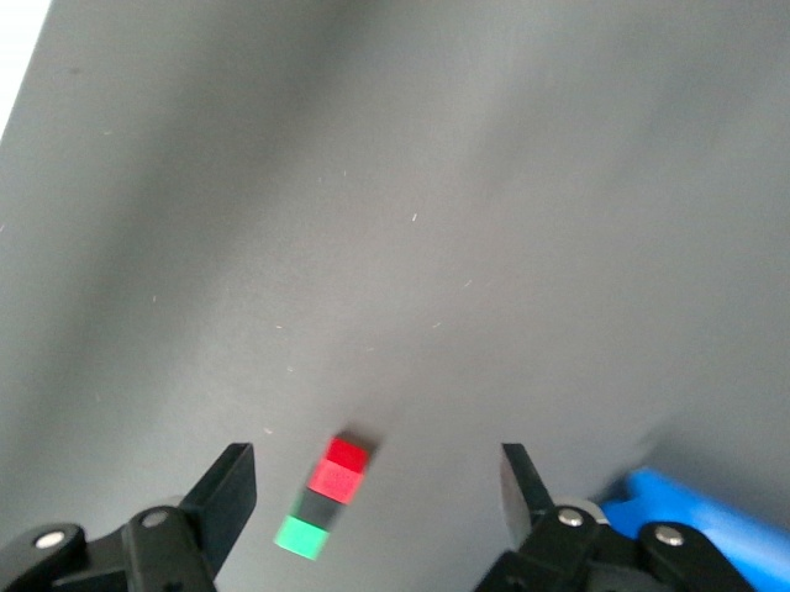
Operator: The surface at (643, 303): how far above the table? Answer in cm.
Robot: 0.0 centimetres
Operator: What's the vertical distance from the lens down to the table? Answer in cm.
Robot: 38.8 centimetres
